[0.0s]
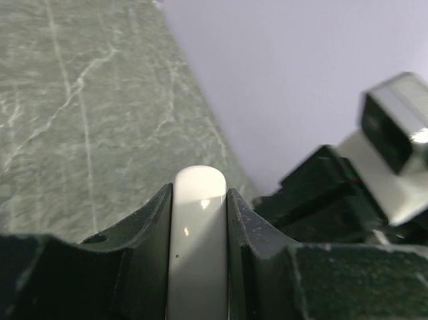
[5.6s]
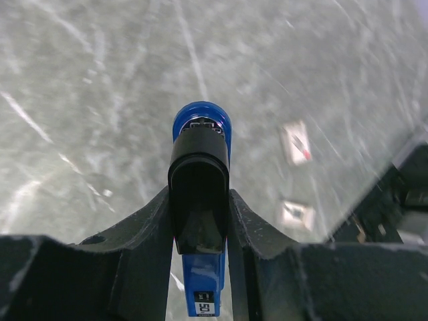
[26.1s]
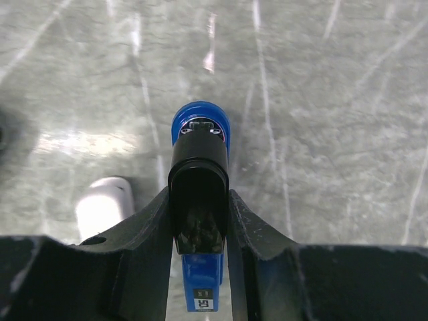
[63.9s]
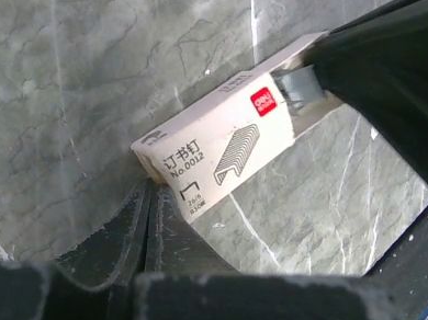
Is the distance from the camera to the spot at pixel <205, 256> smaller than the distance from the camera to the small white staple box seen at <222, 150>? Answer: yes
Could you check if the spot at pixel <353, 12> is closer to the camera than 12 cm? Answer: no
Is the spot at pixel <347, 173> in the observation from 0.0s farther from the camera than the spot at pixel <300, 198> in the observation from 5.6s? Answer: no
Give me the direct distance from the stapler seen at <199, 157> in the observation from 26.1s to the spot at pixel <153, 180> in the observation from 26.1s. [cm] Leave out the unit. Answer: 10.3
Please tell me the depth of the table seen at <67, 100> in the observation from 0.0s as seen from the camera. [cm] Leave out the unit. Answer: 44.7
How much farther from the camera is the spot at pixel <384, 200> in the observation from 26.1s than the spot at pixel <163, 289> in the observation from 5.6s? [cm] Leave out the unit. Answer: 14.4
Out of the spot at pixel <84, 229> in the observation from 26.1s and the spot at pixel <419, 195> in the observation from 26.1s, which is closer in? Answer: spot at pixel <84, 229> in the observation from 26.1s
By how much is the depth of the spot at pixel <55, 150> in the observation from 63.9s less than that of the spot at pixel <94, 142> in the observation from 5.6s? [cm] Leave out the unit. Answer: 14.8
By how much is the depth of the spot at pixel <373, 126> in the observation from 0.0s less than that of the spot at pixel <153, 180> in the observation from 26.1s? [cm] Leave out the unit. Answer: 6.5
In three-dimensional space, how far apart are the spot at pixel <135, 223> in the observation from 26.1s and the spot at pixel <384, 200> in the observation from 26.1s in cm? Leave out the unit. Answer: 26.0
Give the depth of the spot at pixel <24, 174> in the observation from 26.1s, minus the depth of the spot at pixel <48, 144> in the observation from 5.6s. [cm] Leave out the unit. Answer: -7.0
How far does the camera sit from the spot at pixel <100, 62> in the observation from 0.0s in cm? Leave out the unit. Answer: 53.4
